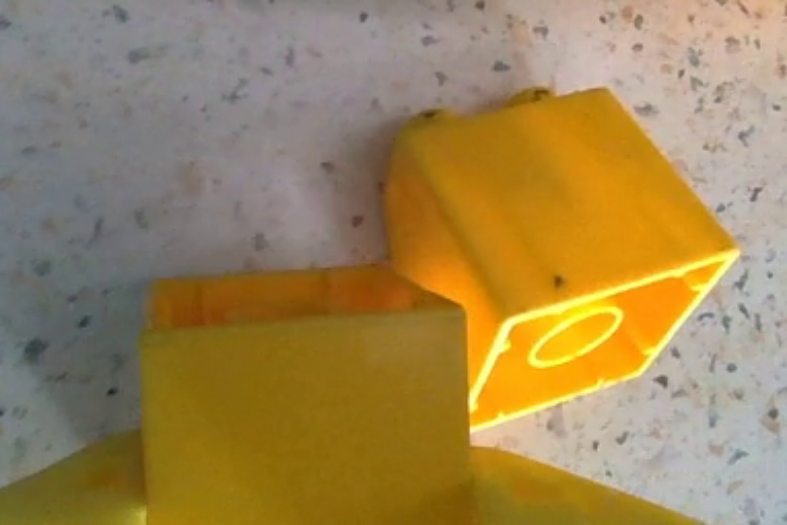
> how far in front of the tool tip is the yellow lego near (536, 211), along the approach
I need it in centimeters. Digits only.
1.6
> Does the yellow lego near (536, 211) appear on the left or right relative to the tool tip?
right
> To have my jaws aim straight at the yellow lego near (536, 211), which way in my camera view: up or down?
up
